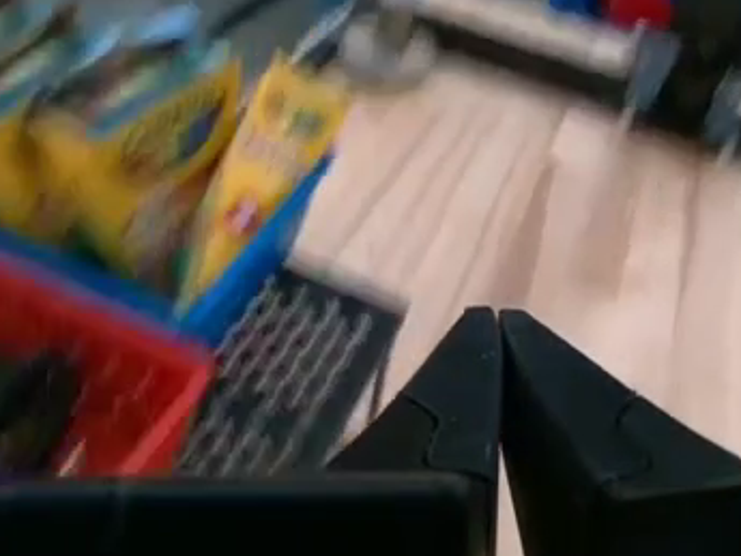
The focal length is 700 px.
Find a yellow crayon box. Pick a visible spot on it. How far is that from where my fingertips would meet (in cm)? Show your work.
Where the fingertips would meet: at (499, 347), depth ≈ 11.0 cm
Yellow crayon box: at (136, 121), depth ≈ 23.4 cm
Forward = object depth - fingertip depth = 23.4 - 11.0 = 12.4 cm
Right of the fingertips ≈ -11.1 cm
Down from the fingertips ≈ -5.4 cm
Straight-line distance = √(forward² + right² + down²) = √(12.4² + (-11.1)² + (-5.4)²) = 17.5 cm
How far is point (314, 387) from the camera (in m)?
0.284
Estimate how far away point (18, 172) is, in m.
0.237
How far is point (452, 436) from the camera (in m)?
0.066
